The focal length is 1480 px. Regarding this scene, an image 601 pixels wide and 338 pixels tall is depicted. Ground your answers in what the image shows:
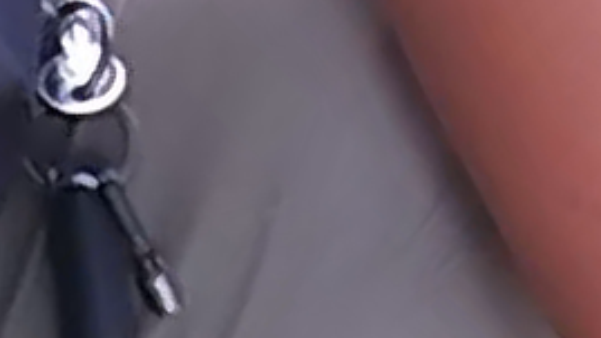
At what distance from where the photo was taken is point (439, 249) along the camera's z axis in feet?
1.185

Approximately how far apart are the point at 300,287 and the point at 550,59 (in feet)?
0.353

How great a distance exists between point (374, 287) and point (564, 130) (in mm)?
91

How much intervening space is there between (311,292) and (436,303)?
0.031 meters

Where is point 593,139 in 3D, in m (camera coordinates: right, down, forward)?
(0.058, -0.006, 0.287)

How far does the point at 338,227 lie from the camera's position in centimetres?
36.4

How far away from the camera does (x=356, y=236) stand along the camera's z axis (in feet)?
1.191

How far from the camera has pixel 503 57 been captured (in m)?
0.292

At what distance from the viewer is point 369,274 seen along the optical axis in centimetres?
36.5

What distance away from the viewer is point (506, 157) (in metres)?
0.304

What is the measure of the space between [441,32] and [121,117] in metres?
0.103

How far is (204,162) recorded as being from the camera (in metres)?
0.372

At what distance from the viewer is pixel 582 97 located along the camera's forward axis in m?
0.286

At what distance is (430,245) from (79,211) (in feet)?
0.276

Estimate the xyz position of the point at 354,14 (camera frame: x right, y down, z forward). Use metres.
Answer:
(0.013, -0.037, 0.354)

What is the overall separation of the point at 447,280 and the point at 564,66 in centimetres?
9.3

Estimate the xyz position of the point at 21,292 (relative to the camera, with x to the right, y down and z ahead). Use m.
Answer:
(-0.068, 0.030, 0.369)

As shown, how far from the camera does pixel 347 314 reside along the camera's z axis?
1.210 feet
